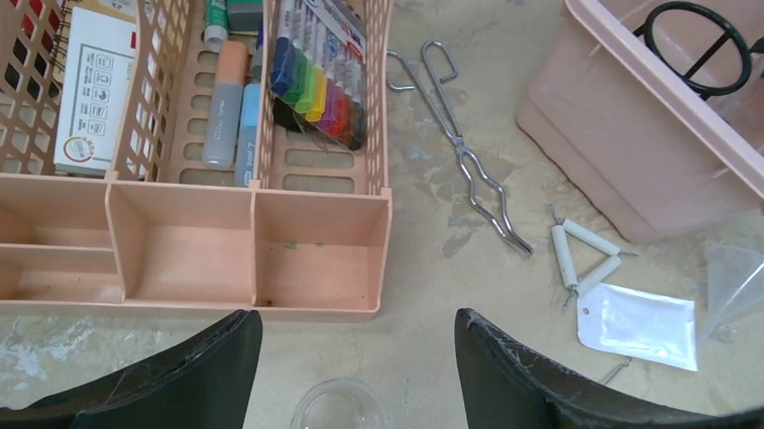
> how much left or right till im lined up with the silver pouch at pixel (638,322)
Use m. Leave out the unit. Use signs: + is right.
0.224
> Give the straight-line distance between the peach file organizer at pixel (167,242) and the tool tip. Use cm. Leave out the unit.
20.5
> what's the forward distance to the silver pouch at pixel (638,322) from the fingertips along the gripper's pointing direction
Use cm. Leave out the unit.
11.4
